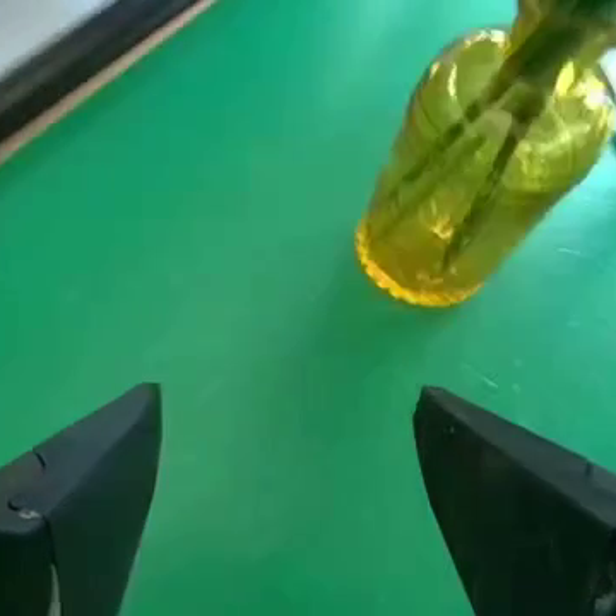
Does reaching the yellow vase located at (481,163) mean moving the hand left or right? right
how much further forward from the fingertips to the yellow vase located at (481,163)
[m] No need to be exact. 0.09 m
